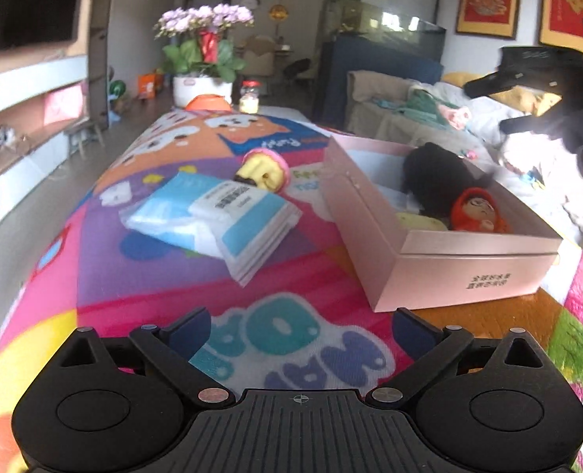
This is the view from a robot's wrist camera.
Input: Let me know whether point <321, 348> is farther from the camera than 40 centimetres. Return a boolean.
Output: False
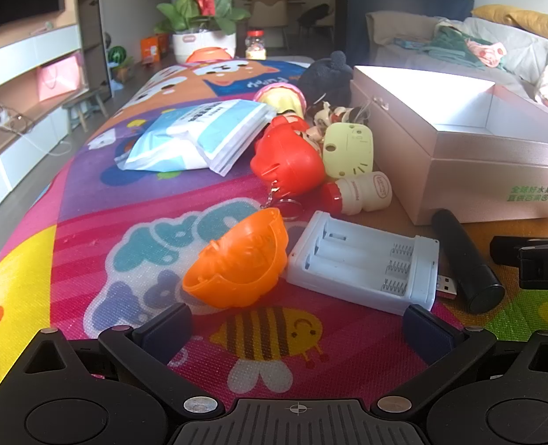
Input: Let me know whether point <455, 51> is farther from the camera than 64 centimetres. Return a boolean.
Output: True
